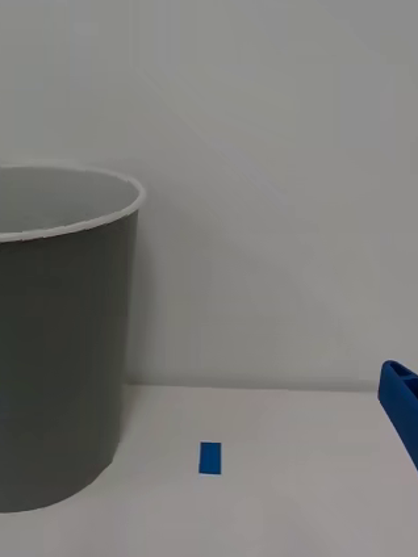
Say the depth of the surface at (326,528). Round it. 0.40 m.
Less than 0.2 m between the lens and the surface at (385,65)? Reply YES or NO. NO.
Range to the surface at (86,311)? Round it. 0.35 m.
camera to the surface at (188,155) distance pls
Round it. 0.47 m.
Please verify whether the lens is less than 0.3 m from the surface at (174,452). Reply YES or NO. NO.
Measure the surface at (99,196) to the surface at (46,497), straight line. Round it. 0.25 m.
